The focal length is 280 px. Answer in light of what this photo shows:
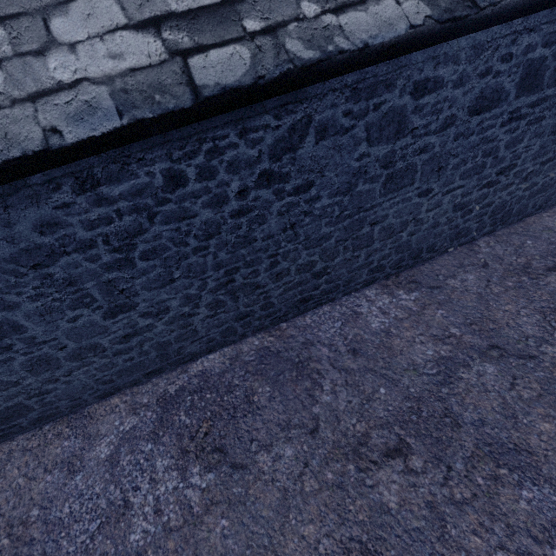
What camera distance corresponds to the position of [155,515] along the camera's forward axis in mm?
2654

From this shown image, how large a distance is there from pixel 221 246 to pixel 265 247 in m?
0.50

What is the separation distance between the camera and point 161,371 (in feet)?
12.3

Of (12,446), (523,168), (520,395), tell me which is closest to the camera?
(520,395)

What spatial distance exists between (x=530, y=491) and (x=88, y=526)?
3.97m

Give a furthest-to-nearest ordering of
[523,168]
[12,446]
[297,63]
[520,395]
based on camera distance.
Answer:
[523,168] > [12,446] > [520,395] > [297,63]

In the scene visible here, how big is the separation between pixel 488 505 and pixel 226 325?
3.02 m

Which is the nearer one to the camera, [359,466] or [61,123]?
[61,123]

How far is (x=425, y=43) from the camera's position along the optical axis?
7.41 feet

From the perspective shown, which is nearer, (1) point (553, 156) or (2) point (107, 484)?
(2) point (107, 484)

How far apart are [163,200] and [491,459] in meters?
3.68

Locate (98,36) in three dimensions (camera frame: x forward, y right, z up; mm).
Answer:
(1953, -1260, 1694)

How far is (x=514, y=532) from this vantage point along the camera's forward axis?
2.11m

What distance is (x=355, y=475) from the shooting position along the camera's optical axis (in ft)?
8.39

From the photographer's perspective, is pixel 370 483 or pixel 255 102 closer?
pixel 255 102

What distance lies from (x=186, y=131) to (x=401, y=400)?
328 cm

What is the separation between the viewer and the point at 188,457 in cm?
297

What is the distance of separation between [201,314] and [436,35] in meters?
3.46

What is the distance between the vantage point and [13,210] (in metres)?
2.13

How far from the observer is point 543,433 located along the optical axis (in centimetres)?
250

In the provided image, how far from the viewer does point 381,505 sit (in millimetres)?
2375

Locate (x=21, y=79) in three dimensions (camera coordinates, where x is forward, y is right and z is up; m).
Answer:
(1.87, -1.73, 1.33)

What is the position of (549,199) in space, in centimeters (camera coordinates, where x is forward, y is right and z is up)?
(443, 432, 125)
